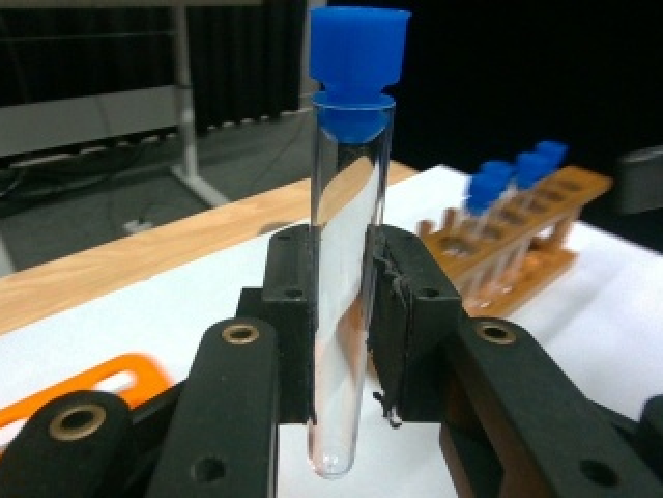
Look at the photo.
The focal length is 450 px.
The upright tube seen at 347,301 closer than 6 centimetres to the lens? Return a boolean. false
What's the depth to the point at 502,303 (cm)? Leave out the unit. 34.1
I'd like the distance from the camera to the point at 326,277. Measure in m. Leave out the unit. 0.078
